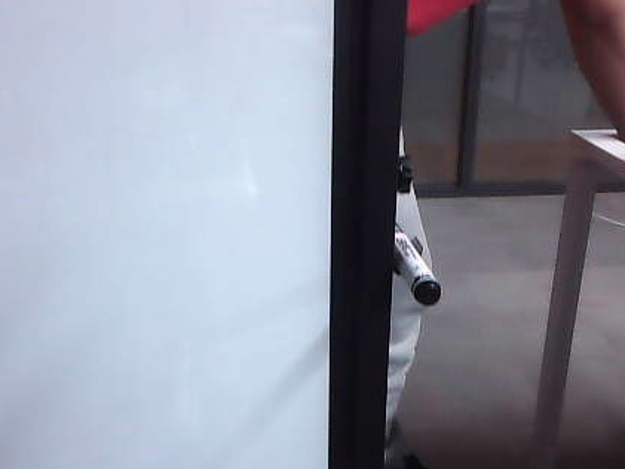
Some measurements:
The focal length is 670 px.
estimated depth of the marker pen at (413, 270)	0.4 metres
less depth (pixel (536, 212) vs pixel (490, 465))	pixel (490, 465)
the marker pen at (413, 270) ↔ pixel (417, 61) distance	2.8 metres
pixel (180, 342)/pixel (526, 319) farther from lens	pixel (526, 319)
